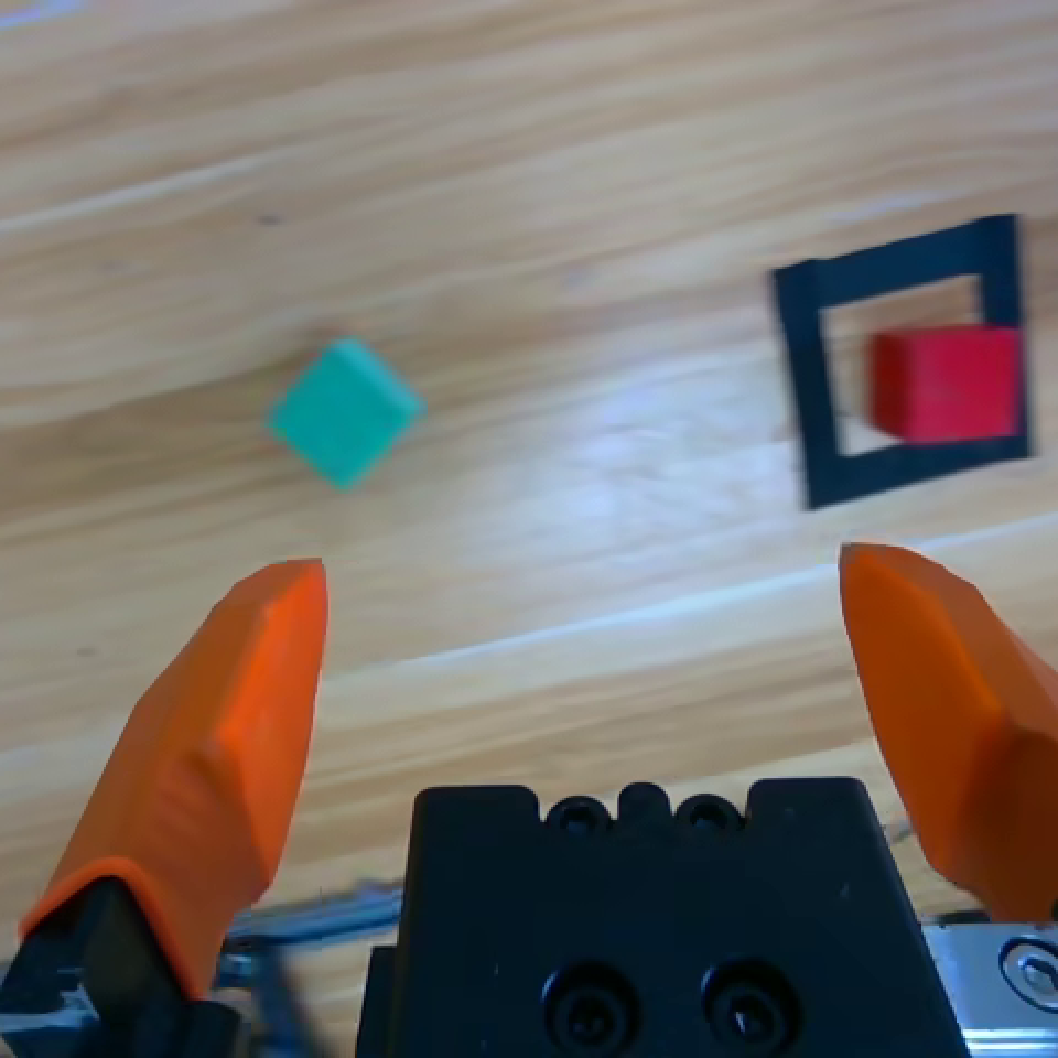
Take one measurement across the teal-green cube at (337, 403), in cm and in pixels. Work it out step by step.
Physical size ≈ 4.1 cm
Edges: (303, 373), (389, 450)
Apparent size = √((389 − 303)² + (450 − 373)²) = 115 px
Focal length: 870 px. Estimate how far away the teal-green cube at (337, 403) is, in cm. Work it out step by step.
Distance = focal length × physical size ÷ apparent size = 870 × 4.1 ÷ 115 = 31.0 cm
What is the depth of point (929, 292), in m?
0.350
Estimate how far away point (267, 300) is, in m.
0.347
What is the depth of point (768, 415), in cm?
36.3
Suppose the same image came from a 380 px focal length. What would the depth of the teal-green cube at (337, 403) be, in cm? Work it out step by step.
Distance = focal length × physical size ÷ apparent size = 380 × 4.1 ÷ 115 = 13.5 cm
